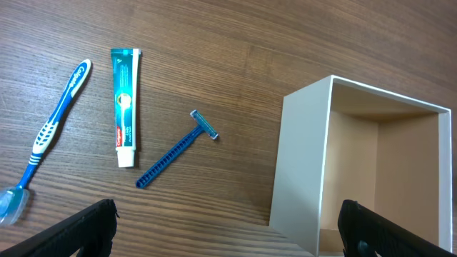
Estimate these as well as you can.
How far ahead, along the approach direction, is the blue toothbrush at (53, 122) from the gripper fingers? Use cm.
15.4 cm
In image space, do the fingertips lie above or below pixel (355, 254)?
above
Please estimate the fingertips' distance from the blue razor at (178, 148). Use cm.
19.9 cm
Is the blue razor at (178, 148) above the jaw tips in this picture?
yes
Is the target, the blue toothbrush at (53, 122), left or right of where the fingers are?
left
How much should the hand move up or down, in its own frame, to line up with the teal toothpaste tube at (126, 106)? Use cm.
2.0 cm down
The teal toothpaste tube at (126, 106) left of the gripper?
yes
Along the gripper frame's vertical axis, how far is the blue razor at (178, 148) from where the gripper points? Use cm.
7.5 cm down
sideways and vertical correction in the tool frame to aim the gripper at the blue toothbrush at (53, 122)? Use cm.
18.9 cm left, then 3.0 cm down
